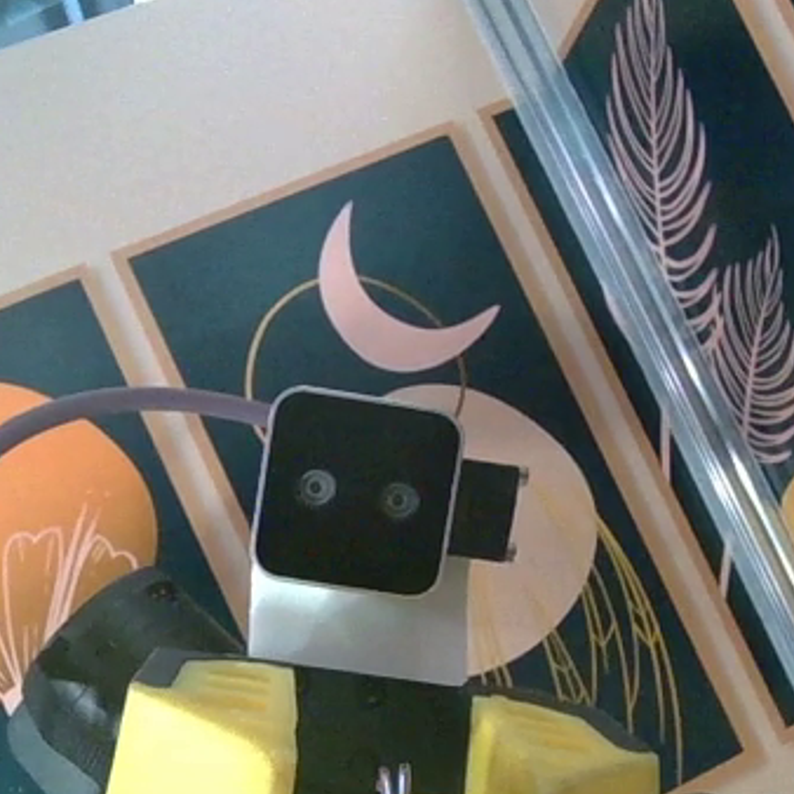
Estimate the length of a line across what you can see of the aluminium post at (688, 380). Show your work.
Actual size ≈ 4.9 cm
Edges: (656, 396), (709, 371)
Apparent size = √((709 - 656)² + (396 - 371)²) = 59 px
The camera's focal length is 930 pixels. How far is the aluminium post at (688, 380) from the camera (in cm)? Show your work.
Distance from the camera = focal length × actual size / apparent size = 930 × 4.9 / 59 = 77.2 cm
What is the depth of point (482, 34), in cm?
84.0
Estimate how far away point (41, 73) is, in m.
0.778
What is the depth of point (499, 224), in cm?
82.9
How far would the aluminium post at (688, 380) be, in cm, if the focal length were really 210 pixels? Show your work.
Distance from the camera = focal length × actual size / apparent size = 210 × 4.9 / 59 = 17.4 cm
